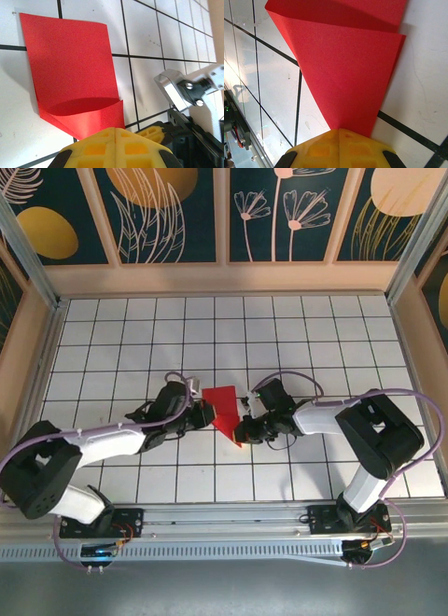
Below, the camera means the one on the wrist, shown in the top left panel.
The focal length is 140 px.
- In order to align with the paper located at (70, 62), should the arm translate left or right?
- Confirmed: left.
- How big a vertical shift, in the tool frame, aims the gripper at the paper located at (70, 62) (cm)?
- About 2.7 centimetres up.
- How far does the hand have to reach forward to get level with the paper located at (70, 62) (cm)?
- It's 7.4 centimetres.
